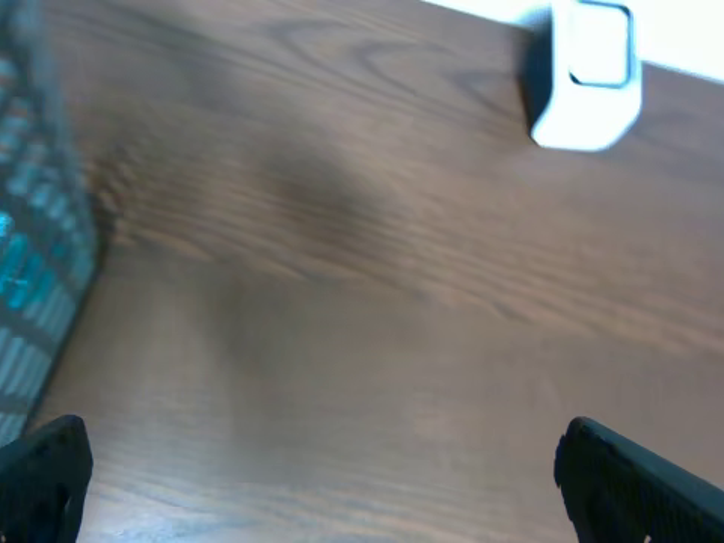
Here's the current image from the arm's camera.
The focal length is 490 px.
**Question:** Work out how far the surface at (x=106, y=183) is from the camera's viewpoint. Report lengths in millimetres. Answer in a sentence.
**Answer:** The camera sees the surface at (x=106, y=183) at a depth of 382 mm.

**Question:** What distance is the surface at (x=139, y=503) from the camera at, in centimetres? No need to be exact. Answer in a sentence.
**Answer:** The estimated depth of the surface at (x=139, y=503) from the camera is 31 cm.

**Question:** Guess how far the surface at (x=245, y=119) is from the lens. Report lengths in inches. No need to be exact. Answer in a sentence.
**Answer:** The surface at (x=245, y=119) sits 17 in from the camera.

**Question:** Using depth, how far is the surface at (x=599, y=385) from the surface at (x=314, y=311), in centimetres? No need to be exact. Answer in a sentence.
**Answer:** The actual distance between the surface at (x=599, y=385) and the surface at (x=314, y=311) is close to 25 cm.

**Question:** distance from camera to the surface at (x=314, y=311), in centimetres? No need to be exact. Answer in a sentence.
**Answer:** From the viewpoint of this photo, the surface at (x=314, y=311) is 39 cm away.

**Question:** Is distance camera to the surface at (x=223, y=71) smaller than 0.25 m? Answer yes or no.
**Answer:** no

